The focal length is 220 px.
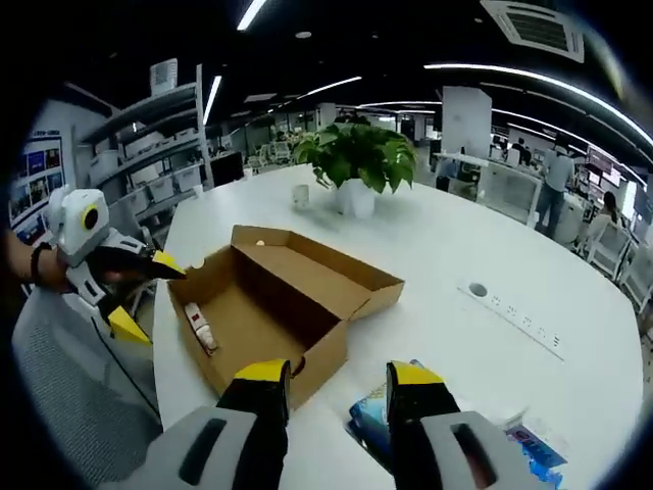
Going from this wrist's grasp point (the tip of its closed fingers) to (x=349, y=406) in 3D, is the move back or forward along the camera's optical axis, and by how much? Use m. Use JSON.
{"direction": "forward", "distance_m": 0.094}

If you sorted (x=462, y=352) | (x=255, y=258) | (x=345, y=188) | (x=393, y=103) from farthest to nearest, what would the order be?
(x=393, y=103)
(x=345, y=188)
(x=255, y=258)
(x=462, y=352)

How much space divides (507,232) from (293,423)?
2.670 feet

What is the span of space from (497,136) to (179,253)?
6303mm

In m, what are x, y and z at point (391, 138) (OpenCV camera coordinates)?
(0.153, -0.359, 0.535)

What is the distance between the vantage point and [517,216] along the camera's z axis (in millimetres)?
1212

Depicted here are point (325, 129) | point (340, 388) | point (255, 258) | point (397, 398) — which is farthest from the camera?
point (325, 129)

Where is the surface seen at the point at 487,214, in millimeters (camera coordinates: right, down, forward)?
(604, -194, 708)

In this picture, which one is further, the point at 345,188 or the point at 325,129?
the point at 345,188

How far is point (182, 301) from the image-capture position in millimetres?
327

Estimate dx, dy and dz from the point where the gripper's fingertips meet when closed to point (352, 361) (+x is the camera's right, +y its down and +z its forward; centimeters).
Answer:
(0.9, 8.2, 14.9)

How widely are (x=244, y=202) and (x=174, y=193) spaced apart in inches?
57.51

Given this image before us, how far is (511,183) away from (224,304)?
6.009 ft

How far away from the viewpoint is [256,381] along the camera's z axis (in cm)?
7.5

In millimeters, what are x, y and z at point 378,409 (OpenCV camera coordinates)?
(39, 142, 171)

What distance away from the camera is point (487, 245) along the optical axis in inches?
20.21

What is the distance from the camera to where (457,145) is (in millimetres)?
3899

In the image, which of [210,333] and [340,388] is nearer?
[340,388]

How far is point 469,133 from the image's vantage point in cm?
358.5

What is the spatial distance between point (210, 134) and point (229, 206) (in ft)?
19.172

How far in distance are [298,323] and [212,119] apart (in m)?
6.724

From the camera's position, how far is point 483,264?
17.40 inches

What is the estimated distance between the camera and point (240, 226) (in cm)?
39.6

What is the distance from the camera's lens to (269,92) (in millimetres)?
4112

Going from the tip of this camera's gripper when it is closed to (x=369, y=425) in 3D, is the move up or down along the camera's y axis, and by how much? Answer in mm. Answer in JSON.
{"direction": "down", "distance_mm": 108}

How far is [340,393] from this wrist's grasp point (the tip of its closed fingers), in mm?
156

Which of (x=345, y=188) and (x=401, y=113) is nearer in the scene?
(x=345, y=188)
